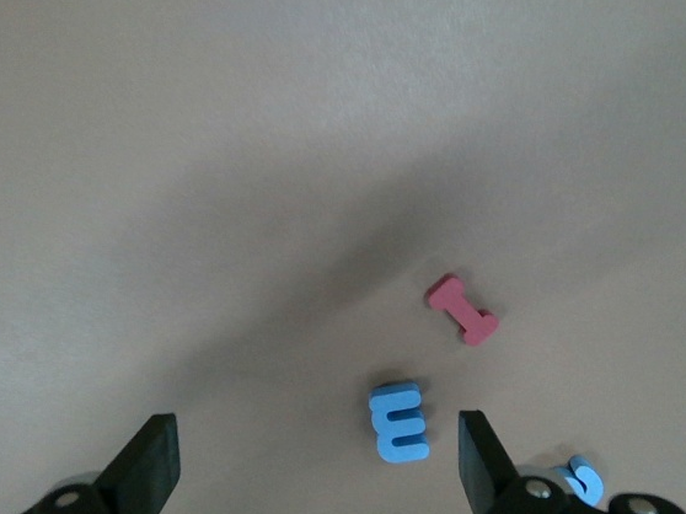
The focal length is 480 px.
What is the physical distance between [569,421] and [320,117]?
18.5cm

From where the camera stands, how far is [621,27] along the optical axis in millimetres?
189

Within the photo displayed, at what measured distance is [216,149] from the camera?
0.667 feet

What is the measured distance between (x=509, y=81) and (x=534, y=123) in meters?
0.020

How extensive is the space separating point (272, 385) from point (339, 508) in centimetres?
7.5

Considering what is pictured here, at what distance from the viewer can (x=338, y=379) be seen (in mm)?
227

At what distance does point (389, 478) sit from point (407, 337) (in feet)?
0.248

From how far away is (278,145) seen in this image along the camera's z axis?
203 mm

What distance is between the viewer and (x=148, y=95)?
0.653ft

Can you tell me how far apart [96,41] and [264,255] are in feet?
0.369

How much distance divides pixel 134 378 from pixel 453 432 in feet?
0.510

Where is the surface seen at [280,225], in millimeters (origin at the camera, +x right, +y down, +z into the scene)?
(-27, -14, 211)

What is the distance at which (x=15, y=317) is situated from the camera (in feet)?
0.732

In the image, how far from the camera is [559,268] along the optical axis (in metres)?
0.212

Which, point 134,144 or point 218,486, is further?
point 218,486

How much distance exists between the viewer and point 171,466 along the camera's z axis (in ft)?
0.476

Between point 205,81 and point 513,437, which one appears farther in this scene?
point 513,437

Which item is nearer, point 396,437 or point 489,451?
point 489,451

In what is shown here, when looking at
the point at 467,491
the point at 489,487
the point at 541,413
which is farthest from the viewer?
the point at 541,413

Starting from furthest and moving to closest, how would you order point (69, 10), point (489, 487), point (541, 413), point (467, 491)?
point (541, 413) → point (69, 10) → point (467, 491) → point (489, 487)

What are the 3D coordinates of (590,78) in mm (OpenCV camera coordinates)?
(103, -75, 193)

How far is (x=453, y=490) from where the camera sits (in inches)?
9.42

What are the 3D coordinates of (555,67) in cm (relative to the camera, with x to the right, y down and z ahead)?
(8.8, -7.9, 19.3)
